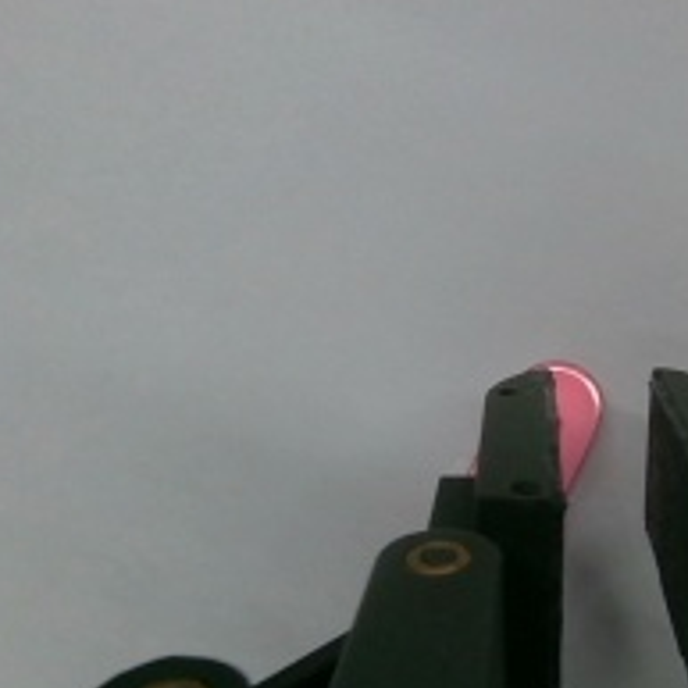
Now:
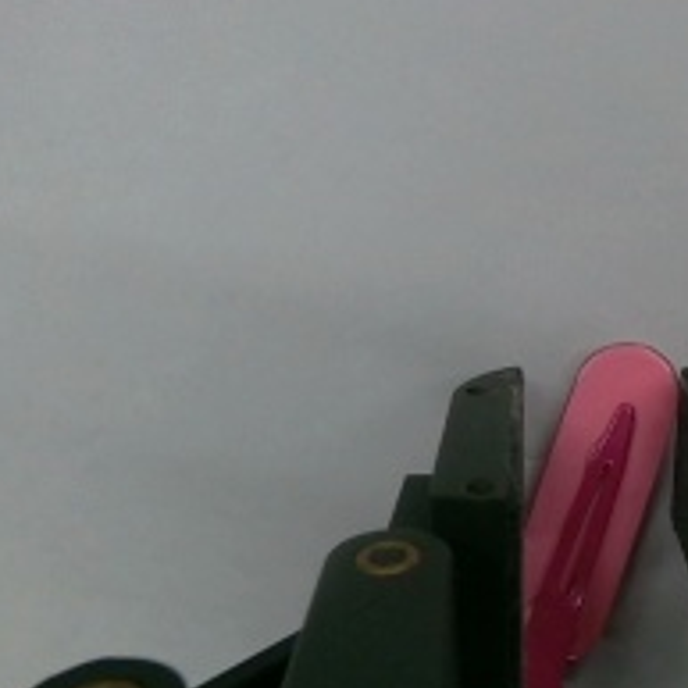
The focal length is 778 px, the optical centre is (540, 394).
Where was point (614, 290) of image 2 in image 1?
[563, 323]
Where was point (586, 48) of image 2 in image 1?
[554, 125]
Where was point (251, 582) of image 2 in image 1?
[217, 557]
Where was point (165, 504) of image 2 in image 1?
[154, 480]
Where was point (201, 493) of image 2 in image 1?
[186, 473]
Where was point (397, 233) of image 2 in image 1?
[382, 264]
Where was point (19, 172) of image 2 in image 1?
[82, 197]
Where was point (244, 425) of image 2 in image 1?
[231, 416]
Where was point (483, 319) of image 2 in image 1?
[446, 339]
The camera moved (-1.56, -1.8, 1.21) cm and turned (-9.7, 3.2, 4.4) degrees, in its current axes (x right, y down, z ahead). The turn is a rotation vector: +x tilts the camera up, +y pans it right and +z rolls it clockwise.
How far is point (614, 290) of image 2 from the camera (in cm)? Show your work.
In image 1: (563, 323)
Lens distortion: small
Corrected for the turn = (563, 323) rotated by (9.7, -3.2, -4.4) degrees = (509, 187)
Disparity in x = 509 - 614 = -105 px
Pixels from centre = 509 - 540 = -31 px
Depth = (focal length · move right - pixels from centre · move ahead) / disparity = (778 · (-1.56) - (-31) · 1.21) / (-105) = (-1213.68 - (-37.51)) / (-105) = -1176.17 / (-105) = 11.2 cm
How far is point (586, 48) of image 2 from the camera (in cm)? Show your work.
In image 1: (554, 125)
Lens distortion: small
Corrected for the turn = (554, 125) rotated by (9.7, -3.2, -4.4) degrees = (482, -32)
Disparity in x = 482 - 586 = -104 px
Pixels from centre = 482 - 540 = -58 px
Depth = (focal length · move right - pixels from centre · move ahead) / disparity = (778 · (-1.56) - (-58) · 1.21) / (-104) = (-1213.68 - (-70.18)) / (-104) = -1143.5 / (-104) = 11.0 cm
